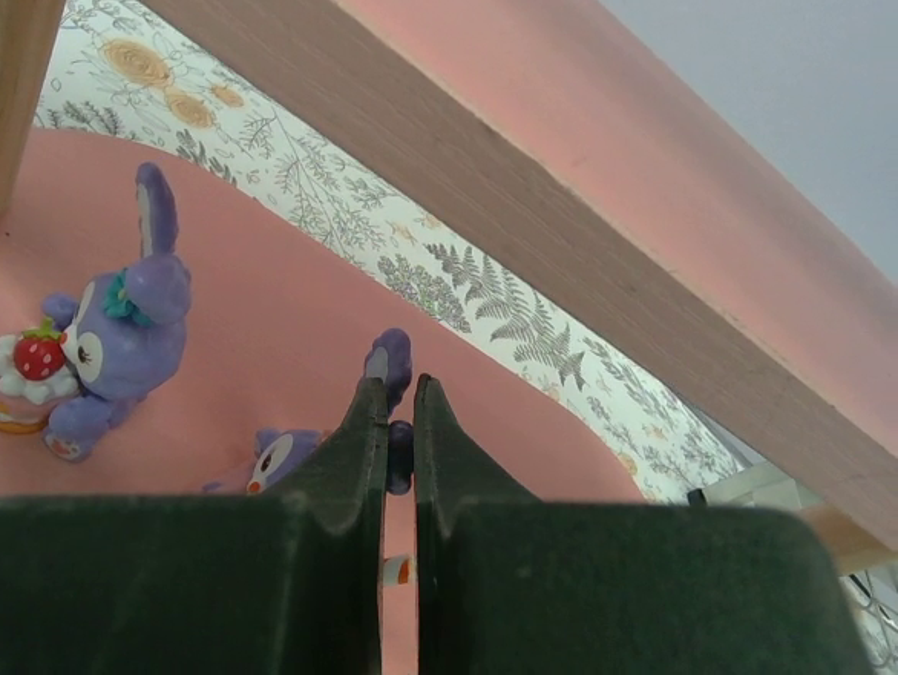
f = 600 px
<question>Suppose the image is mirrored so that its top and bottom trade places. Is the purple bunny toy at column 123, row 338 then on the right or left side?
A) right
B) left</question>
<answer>B)</answer>
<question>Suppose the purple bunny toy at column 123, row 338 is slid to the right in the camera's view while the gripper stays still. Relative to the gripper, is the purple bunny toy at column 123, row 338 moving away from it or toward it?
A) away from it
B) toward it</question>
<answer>B)</answer>
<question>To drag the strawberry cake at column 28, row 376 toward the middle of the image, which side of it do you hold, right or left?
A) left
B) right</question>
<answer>B)</answer>
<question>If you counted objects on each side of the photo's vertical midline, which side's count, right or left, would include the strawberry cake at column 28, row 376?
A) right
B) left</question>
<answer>B)</answer>
